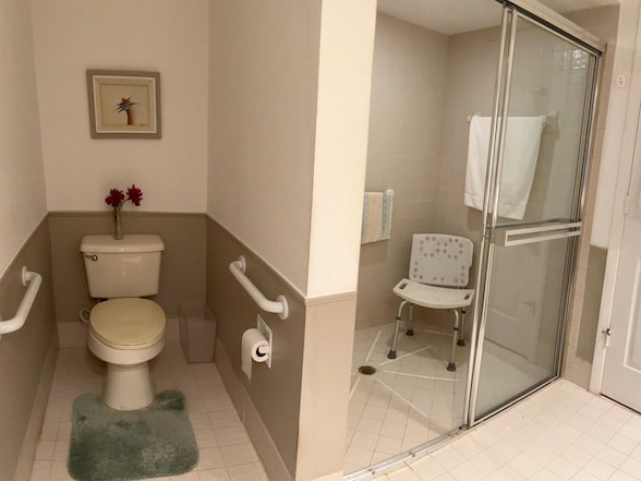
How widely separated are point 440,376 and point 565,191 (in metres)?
1.22

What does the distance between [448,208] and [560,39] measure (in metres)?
1.27

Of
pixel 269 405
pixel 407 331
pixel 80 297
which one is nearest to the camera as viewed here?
pixel 269 405

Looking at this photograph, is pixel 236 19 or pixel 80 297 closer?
pixel 236 19

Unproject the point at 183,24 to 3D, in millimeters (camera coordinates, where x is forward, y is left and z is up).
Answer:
(2609, 753, 1188)

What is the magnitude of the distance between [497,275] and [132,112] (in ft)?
6.83

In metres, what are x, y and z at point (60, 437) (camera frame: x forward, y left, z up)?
(1.96, 1.07, -0.81)

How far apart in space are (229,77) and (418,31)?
1382mm

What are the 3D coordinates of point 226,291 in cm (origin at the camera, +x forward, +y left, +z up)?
(247, 49, -27)

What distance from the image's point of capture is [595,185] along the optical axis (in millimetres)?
2450

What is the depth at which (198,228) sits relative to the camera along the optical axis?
2.85m

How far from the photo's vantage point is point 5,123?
172 cm

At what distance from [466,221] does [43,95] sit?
255 cm

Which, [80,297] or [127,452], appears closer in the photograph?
[127,452]

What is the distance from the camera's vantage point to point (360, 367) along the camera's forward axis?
2767mm

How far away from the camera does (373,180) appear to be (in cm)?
297

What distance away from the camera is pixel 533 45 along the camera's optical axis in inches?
82.6

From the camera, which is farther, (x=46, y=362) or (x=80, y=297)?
(x=80, y=297)

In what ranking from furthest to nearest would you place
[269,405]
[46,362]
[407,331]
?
1. [407,331]
2. [46,362]
3. [269,405]

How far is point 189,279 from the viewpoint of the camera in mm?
2910

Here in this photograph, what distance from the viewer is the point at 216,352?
266cm

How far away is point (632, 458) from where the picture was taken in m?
2.02

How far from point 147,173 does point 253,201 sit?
40.7 inches
